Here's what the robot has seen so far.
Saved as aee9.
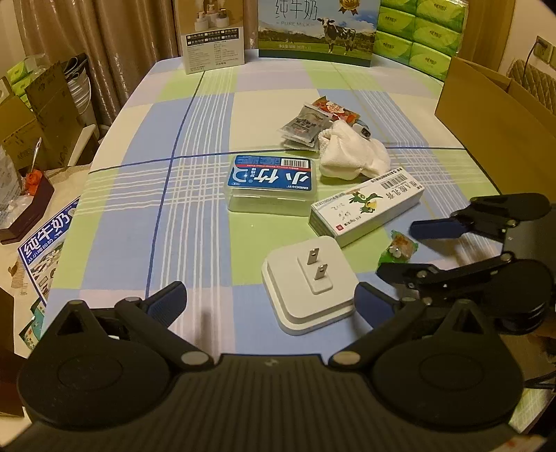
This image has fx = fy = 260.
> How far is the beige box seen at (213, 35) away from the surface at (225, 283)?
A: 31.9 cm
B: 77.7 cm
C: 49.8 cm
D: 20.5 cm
C
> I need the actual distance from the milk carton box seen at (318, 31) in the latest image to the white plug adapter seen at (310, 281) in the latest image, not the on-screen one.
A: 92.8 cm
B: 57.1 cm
B
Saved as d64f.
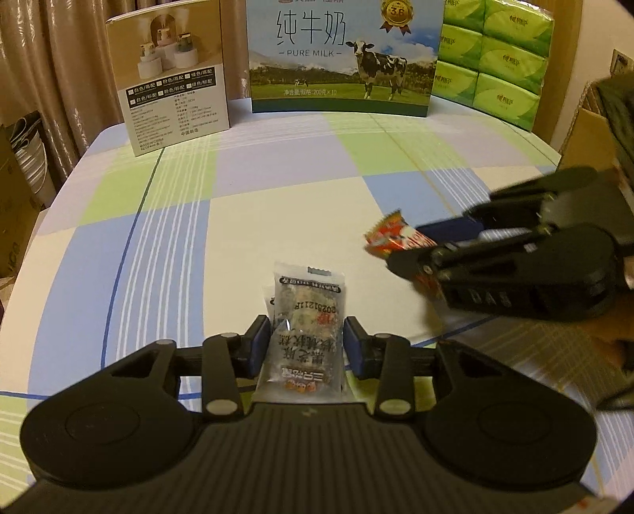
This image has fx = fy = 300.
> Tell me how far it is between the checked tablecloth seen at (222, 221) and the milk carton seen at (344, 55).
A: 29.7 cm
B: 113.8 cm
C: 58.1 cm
A
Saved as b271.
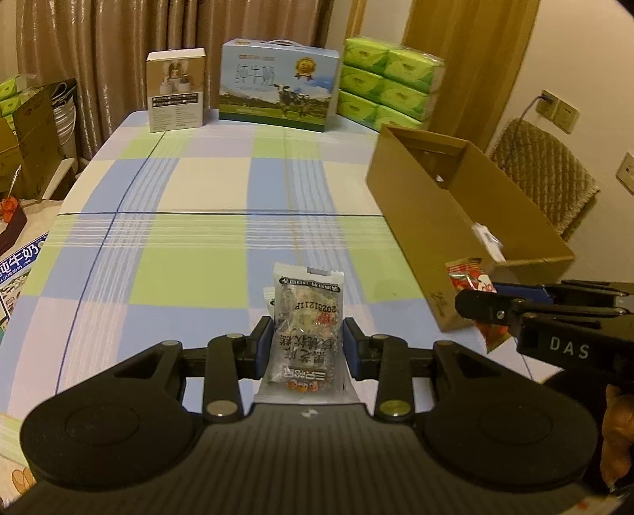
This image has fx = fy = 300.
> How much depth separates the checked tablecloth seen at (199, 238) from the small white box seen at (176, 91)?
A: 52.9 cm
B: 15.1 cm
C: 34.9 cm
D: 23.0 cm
B
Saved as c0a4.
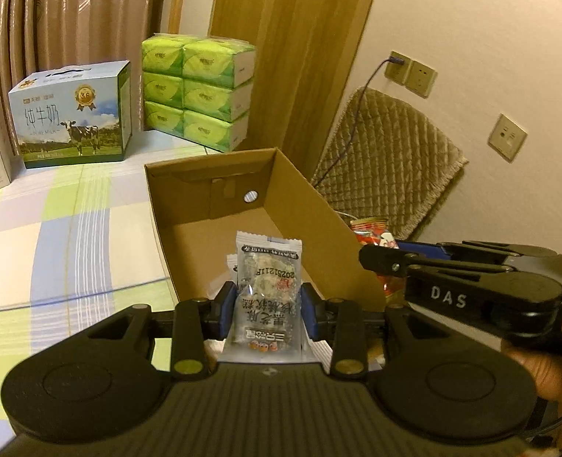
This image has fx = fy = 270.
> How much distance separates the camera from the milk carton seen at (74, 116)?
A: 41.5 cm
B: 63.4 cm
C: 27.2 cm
A
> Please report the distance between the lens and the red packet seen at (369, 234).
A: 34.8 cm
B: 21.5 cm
B
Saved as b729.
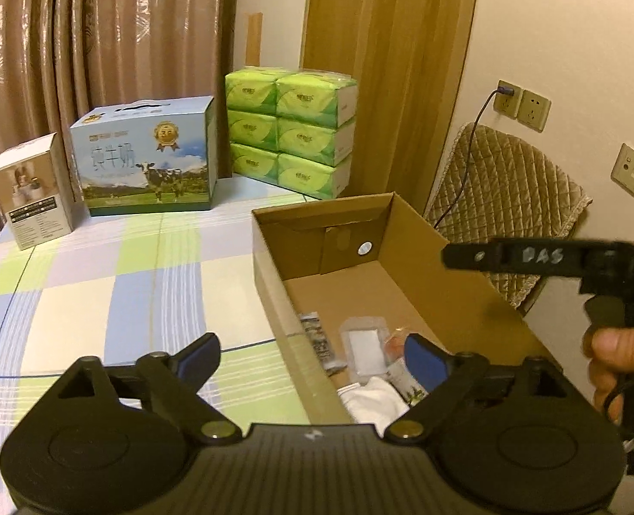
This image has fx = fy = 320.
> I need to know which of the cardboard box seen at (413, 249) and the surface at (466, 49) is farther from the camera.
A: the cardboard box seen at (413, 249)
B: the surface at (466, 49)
B
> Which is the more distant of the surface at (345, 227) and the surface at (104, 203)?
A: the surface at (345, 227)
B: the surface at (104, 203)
B
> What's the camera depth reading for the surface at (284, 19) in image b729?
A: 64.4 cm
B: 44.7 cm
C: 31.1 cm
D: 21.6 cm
A
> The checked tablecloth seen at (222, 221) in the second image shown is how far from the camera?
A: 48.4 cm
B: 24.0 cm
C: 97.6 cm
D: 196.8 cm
B
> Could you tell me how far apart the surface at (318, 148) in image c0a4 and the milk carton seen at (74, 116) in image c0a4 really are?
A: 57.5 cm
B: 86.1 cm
B
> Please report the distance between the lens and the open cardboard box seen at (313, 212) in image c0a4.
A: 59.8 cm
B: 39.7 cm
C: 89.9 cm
B
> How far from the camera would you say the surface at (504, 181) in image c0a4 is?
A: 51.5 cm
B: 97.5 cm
A
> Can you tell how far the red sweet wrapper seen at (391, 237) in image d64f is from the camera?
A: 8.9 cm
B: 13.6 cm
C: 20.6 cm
C
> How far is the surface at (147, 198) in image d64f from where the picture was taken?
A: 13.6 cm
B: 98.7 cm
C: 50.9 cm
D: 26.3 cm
D
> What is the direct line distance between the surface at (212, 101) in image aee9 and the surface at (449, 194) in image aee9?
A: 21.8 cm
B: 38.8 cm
B
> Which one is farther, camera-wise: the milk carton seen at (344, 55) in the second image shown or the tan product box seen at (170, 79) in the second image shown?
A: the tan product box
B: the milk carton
B
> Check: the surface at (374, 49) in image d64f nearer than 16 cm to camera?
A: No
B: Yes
A
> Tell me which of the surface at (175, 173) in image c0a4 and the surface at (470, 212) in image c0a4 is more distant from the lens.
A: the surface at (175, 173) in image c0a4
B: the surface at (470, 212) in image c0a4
B
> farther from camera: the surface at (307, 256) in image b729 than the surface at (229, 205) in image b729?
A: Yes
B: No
B
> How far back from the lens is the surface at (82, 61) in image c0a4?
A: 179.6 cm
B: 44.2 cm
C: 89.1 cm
C
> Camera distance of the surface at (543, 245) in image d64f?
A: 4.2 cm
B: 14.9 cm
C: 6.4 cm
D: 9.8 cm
D
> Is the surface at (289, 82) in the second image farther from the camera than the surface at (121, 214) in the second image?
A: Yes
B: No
A
